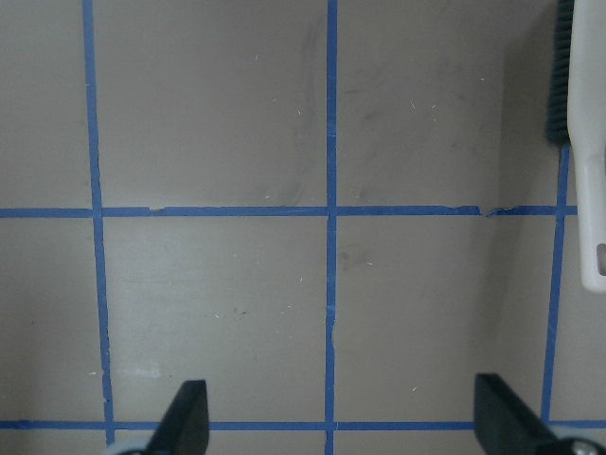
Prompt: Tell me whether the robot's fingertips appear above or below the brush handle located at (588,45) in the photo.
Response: Below.

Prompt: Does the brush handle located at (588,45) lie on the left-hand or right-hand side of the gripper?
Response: Right.

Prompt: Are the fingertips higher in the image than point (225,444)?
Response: Yes.

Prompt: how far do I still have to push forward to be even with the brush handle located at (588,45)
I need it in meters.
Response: 0.244 m.

